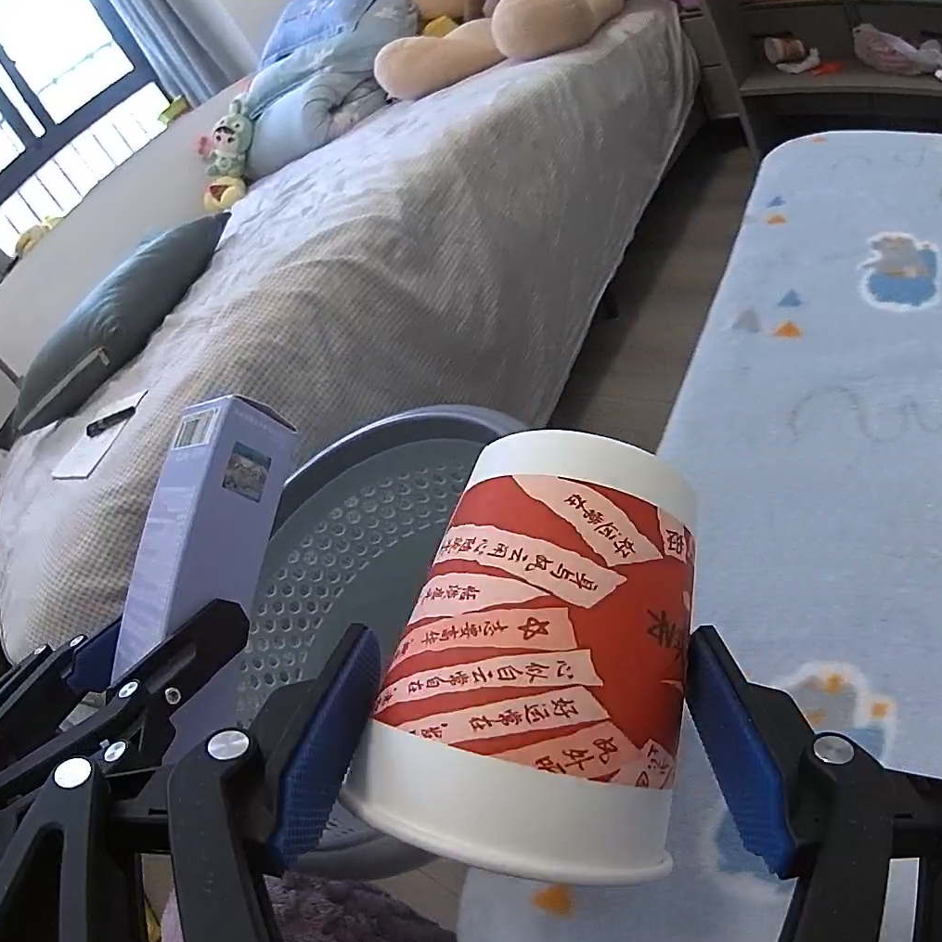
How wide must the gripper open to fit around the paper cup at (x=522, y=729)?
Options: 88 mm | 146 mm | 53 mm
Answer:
53 mm
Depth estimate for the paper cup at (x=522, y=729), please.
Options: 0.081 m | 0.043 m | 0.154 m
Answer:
0.081 m
